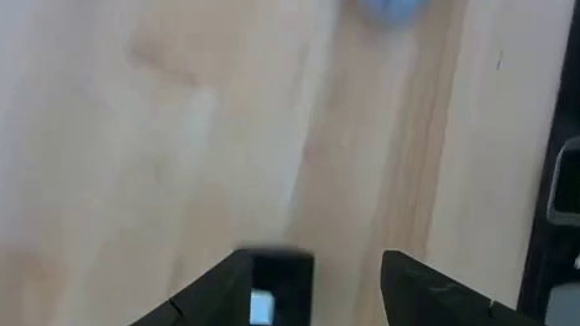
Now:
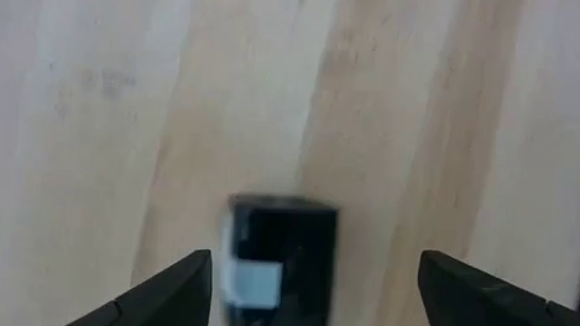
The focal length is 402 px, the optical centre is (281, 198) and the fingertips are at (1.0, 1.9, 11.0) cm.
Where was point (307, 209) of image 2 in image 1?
[291, 256]
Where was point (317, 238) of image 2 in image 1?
[297, 275]
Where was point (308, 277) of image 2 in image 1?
[291, 299]
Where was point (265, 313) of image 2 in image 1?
out of view
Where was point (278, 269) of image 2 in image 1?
[270, 297]
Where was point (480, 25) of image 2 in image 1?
[416, 128]
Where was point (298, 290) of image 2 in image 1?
[284, 312]
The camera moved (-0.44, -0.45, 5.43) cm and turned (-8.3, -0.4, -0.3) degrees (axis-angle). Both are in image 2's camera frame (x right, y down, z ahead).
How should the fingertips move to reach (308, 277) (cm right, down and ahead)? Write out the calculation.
Same point in image 1: (291, 299)
Lens distortion: small
Without the rotation = (291, 299) rotated by (8.3, 0.4, 0.3) degrees = (293, 239)
Parallax in y = 239 - 277 = -38 px
Pixels from centre = 239 - 198 = 41 px
Depth = (focal length * move down - pixels from centre * move ahead) / parallax = (402 * (-0.45) - 41 * 5.43) / (-38) = (-180.9 - 222.63) / (-38) = -403.53 / (-38) = 10.6 cm
Right of the camera = (x - centre x) * depth / focal length = (308 - 281) * 10.6 / 402 = 0.7 cm
Down from the camera = (y - centre y) * depth / focal length = (277 - 198) * 10.6 / 402 = 2.1 cm
Offset = (right, down, depth) - fingertips = (0.7, 2.1, 10.6) - (1.0, 1.9, 11.0) = (-0.3, 0.2, -0.4) cm
Between the fingers? yes
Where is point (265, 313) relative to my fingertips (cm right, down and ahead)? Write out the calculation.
Same point in image 1: out of view, so can't triangulate
Depth: about 10.8 cm
Right of the camera = (x - centre x) * depth / focal length = (265 - 281) * 10.8 / 402 = -0.4 cm
Down from the camera = (y - centre y) * depth / focal length = (313 - 198) * 10.8 / 402 = 3.1 cm
Offset = (right, down, depth) - fingertips = (-0.4, 3.1, 10.8) - (1.0, 1.9, 11.0) = (-1.4, 1.2, -0.2) cm
Between the fingers? maybe
